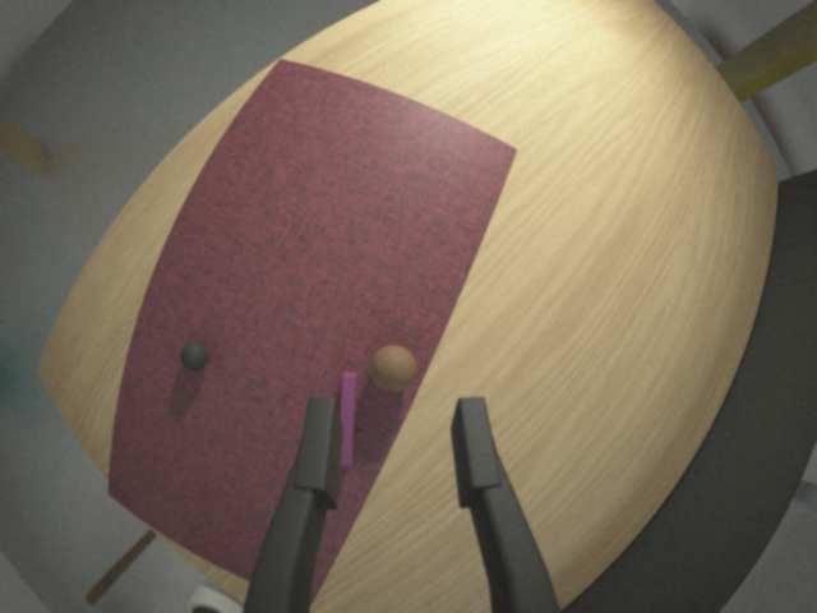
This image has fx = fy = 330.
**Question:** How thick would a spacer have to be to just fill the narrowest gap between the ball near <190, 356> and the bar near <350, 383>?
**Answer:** Approx. 0.13 metres

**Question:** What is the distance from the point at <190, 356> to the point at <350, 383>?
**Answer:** Approx. 0.15 metres

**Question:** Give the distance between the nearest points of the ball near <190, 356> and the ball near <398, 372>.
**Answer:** Approx. 0.16 metres

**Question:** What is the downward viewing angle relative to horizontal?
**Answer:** Approx. 83°

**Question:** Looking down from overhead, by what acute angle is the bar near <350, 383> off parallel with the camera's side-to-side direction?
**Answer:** Approx. 85°

